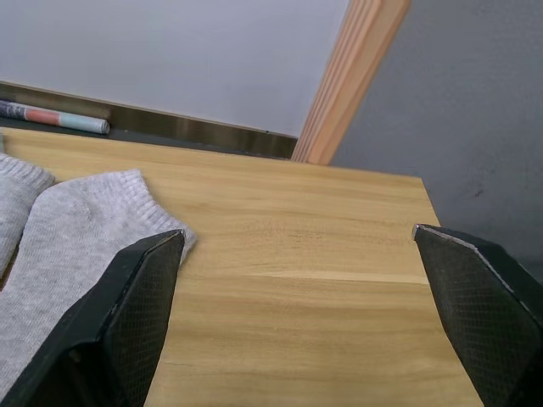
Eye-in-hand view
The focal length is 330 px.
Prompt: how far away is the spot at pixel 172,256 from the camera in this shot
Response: 9.5cm

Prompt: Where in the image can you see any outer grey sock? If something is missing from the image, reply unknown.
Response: 76,246

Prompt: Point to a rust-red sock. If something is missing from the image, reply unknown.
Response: unknown

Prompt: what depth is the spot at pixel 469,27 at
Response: 42.8cm

